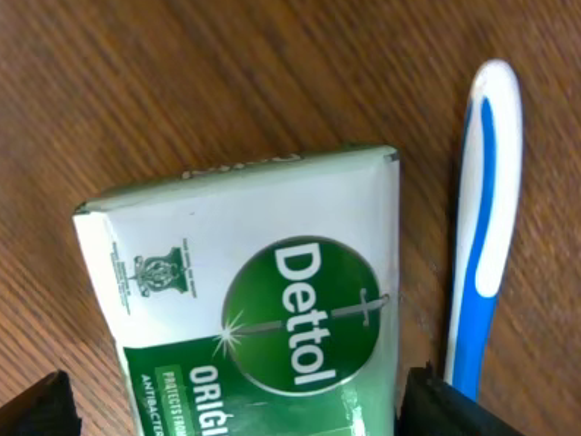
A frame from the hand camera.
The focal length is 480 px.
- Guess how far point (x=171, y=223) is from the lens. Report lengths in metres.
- 0.074 metres
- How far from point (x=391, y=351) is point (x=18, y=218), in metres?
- 0.080 metres
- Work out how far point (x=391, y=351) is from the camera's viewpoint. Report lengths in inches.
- 3.4 inches
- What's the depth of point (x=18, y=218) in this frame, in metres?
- 0.096 metres
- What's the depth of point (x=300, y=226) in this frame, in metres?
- 0.078 metres
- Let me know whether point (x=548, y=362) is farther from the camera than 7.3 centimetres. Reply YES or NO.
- YES
